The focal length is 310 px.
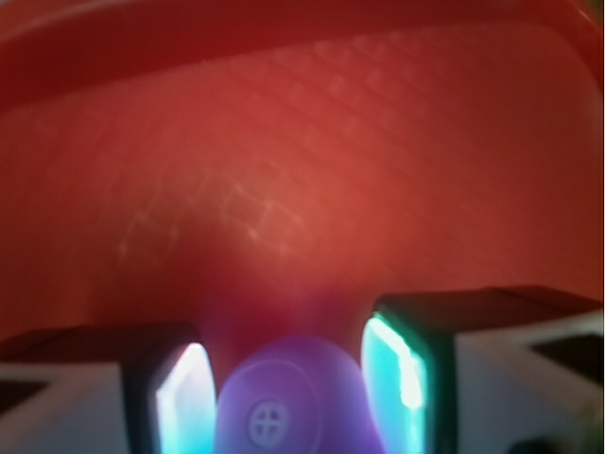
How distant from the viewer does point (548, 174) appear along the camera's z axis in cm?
9.9

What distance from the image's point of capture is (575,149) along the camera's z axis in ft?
0.328

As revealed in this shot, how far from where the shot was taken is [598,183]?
10.1 centimetres

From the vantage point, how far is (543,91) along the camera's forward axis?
9.9 cm

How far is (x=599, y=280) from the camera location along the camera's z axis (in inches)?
3.92

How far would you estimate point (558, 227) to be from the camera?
10.0 cm
